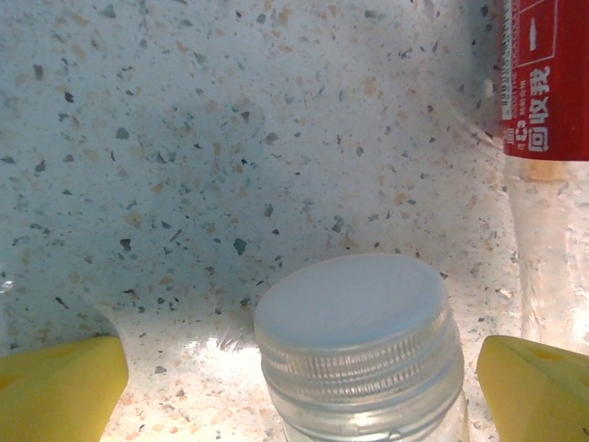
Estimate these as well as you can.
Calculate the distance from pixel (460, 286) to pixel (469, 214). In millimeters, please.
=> about 23 millimeters
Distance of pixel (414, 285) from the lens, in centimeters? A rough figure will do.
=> about 7 centimeters
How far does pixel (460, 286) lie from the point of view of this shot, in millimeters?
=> about 113 millimeters
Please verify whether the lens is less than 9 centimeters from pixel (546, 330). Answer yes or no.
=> no
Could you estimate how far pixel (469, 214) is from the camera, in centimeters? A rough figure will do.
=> about 11 centimeters
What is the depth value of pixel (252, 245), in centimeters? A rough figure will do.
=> about 9 centimeters
